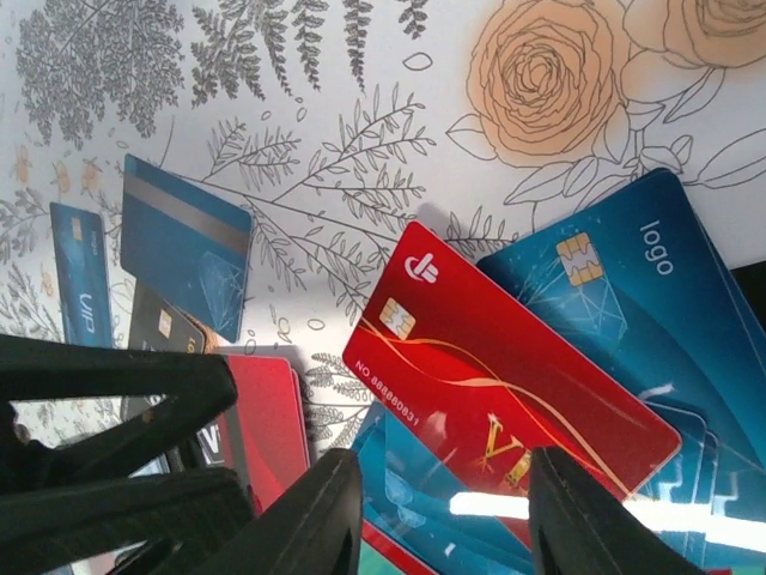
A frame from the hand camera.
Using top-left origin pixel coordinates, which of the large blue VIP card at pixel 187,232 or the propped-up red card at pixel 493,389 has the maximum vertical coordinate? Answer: the propped-up red card
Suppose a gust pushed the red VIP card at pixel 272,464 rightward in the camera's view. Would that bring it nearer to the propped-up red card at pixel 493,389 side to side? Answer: yes
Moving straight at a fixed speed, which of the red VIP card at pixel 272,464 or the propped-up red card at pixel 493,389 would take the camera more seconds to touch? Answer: the red VIP card
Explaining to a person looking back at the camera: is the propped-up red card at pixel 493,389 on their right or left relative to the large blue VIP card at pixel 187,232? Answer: left
